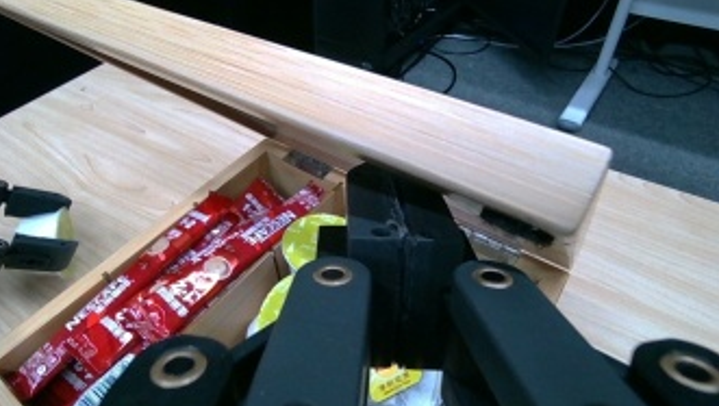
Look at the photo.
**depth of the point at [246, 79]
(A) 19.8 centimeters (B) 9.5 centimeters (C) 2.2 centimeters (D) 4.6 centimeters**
(B)

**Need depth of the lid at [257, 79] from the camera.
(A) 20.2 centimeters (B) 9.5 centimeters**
(B)

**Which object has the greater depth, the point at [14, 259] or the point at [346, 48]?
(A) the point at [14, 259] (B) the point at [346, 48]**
(B)

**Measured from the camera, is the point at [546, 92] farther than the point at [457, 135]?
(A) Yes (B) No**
(A)

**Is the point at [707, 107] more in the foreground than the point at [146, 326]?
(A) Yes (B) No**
(B)

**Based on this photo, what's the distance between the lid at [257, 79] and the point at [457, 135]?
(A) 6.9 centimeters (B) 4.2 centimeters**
(B)

